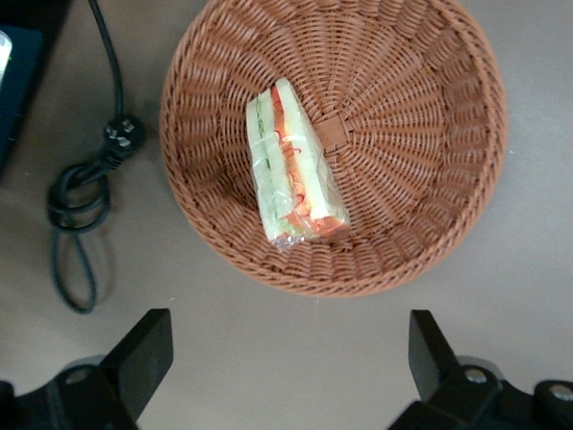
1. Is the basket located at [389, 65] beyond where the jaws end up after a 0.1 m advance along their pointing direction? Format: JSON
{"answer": true}
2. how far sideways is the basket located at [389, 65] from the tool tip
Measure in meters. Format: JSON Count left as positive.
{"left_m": -0.072}
